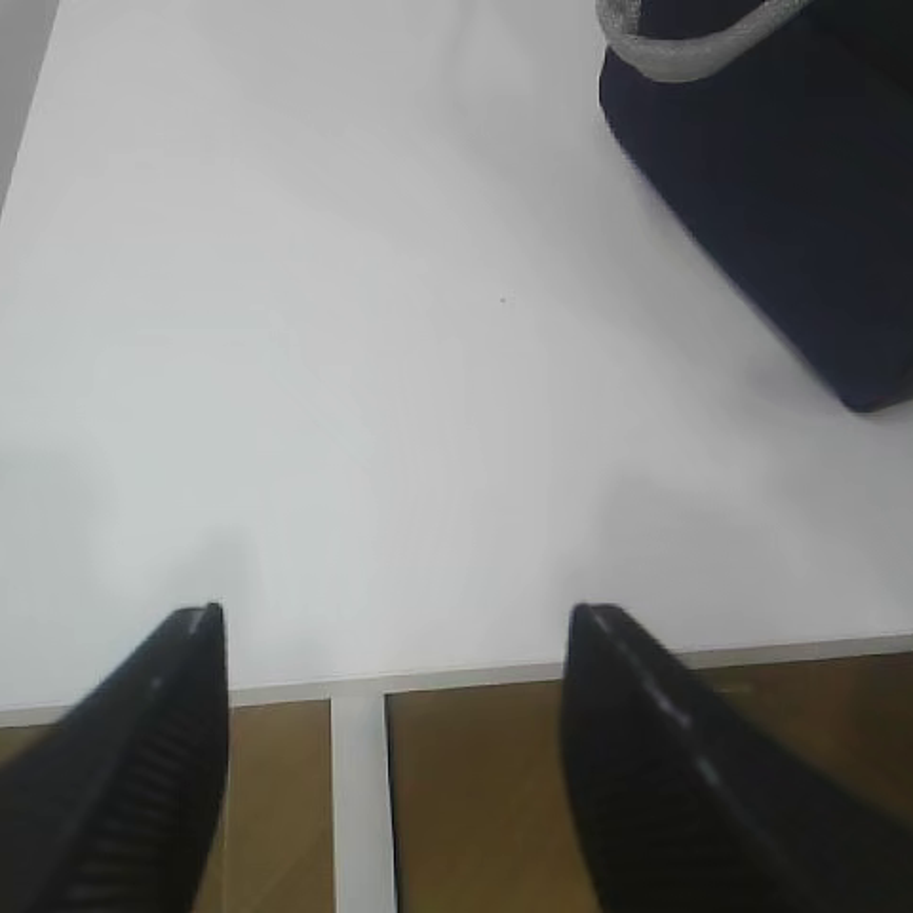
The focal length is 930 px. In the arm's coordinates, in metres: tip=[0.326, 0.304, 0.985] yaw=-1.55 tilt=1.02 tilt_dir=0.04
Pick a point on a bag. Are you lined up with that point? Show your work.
Bag: at (835, 208)
Where the gripper would land if lowered vertically: below the picture
Gap right in the picture ≈ 0.158 m
Gap up in the picture ≈ 0.226 m
Picture right, in the arm's axes = (cos(yaw), sin(yaw)) = (cos(-1.55), sin(-1.55)) = (0.021, -1.000)
Picture up, in the arm's axes = (-sin(yaw), cos(yaw)) = (1.000, 0.021)
Move = gap right × picture right + gap up × picture up = 0.158 × (0.021, -1.000) + 0.226 × (1.000, 0.021) = (0.229, -0.153) m
New position = tip + move = (0.326, 0.304) + (0.229, -0.153) = (0.555, 0.151) m
Length of the move = √(0.229² + (-0.153)²) = 0.275 m
Lined up (within 0.02 m)? 0.275 ≥ 0.02, so no
